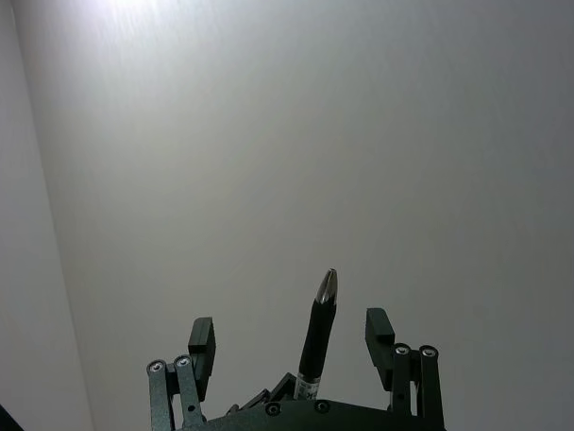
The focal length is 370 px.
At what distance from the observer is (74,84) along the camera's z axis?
2.300ft

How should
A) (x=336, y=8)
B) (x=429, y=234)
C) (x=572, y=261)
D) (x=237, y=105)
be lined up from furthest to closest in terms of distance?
(x=237, y=105), (x=336, y=8), (x=429, y=234), (x=572, y=261)

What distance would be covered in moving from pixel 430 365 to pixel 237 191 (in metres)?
0.356

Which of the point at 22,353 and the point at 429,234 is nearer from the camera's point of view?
the point at 429,234

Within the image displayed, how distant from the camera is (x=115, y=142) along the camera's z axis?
2.066 ft

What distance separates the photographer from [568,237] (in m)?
0.268

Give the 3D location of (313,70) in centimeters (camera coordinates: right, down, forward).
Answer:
(2.9, -15.5, 39.5)

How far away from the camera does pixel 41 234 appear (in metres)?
0.760

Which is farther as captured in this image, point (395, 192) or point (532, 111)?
point (395, 192)

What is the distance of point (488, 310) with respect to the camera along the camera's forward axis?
11.74 inches

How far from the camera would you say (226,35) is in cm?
46.7

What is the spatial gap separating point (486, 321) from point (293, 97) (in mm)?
289

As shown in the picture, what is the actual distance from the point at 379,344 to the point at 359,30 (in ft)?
1.037

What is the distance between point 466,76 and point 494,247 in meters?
0.143

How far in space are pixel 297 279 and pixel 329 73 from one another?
0.223 meters

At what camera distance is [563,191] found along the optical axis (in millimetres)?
272

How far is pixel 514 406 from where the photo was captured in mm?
291

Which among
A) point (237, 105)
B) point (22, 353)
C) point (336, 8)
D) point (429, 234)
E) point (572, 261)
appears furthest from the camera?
point (22, 353)

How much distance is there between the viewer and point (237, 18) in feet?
1.492

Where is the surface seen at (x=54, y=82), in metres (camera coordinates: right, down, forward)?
(-0.479, -0.273, 0.749)

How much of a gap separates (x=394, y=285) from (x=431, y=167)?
113 millimetres

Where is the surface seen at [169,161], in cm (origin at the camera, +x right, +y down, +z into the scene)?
(-17.4, -8.0, 54.8)

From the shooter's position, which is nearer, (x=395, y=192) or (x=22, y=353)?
(x=395, y=192)
